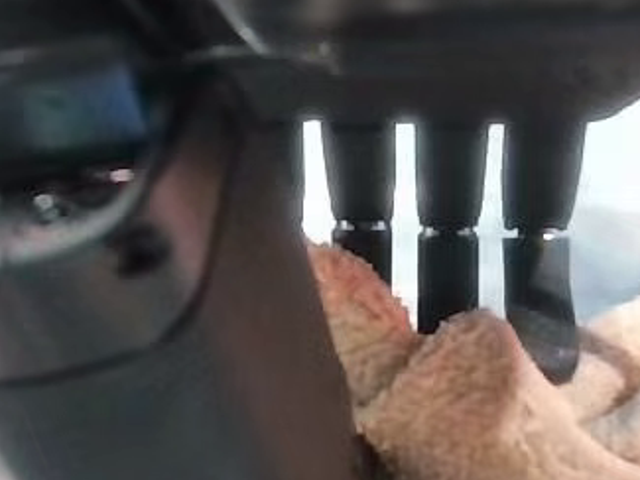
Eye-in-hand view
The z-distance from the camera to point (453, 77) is 7 cm.
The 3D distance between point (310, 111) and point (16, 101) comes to 3 cm.
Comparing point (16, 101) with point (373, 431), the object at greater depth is point (373, 431).
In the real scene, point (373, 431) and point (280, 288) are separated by 4 cm, point to point.
